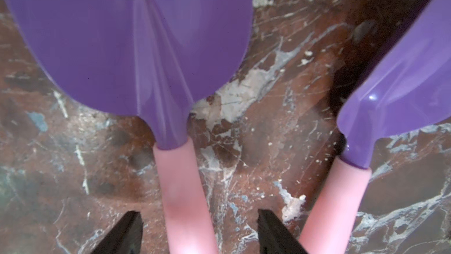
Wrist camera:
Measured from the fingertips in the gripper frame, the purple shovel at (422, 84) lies 0.105 meters to the right, 0.057 meters up and 0.025 meters forward.
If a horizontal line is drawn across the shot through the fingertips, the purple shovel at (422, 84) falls above it.
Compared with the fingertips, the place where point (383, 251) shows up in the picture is lower.
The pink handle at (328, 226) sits 0.080 meters from the gripper's fingertips.
